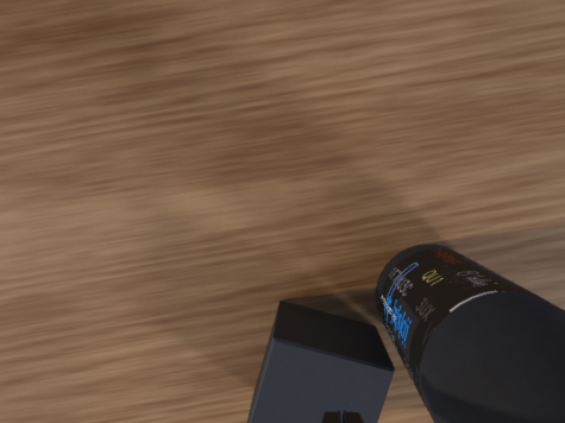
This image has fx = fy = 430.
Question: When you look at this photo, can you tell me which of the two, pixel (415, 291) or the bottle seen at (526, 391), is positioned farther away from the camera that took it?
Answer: pixel (415, 291)

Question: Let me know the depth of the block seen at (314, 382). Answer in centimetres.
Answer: 18.1 centimetres

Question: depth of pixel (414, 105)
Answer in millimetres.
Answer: 221 millimetres

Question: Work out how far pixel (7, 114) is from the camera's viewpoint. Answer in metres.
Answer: 0.232 metres

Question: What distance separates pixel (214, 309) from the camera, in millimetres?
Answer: 237 millimetres

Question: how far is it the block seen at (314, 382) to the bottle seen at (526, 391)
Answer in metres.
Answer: 0.097 metres

